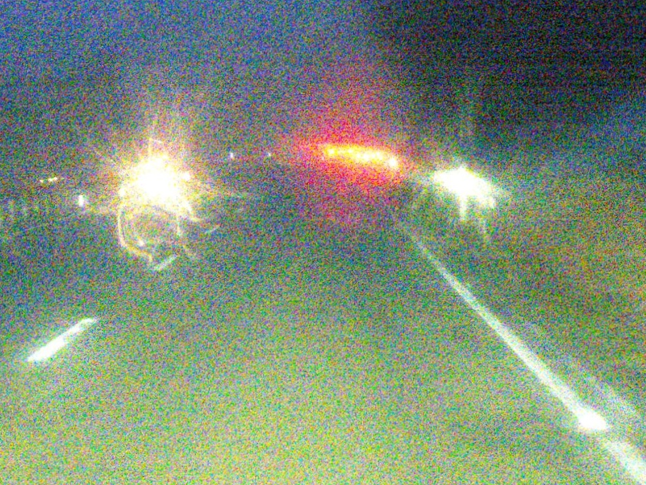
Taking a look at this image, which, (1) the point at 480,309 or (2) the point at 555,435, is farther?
(1) the point at 480,309

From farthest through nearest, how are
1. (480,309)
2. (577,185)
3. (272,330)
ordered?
(577,185), (480,309), (272,330)

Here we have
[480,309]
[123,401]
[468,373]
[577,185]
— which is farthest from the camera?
[577,185]

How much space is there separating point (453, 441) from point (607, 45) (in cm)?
3698

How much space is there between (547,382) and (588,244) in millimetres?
12092

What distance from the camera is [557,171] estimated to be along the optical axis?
4060 cm

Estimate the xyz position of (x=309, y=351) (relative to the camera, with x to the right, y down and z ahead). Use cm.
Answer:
(-10, 81, 1713)

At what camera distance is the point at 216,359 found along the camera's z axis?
16.5 m

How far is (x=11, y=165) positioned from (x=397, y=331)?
2218 cm

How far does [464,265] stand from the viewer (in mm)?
28215

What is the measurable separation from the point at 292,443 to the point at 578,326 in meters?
6.08

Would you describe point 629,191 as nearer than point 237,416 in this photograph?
No

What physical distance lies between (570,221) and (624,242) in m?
8.01

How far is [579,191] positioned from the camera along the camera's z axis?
34.7 metres

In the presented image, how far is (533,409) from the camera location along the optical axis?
1331 cm

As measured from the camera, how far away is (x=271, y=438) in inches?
479

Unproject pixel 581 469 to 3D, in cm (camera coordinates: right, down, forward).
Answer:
(123, 107, 1094)

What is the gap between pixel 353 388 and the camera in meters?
14.4

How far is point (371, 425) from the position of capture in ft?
41.4

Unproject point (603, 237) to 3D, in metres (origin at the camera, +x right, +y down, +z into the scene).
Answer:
(3.27, -0.06, 26.76)

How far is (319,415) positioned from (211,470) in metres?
2.31

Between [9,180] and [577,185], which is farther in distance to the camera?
[9,180]

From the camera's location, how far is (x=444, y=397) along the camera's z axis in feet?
45.8
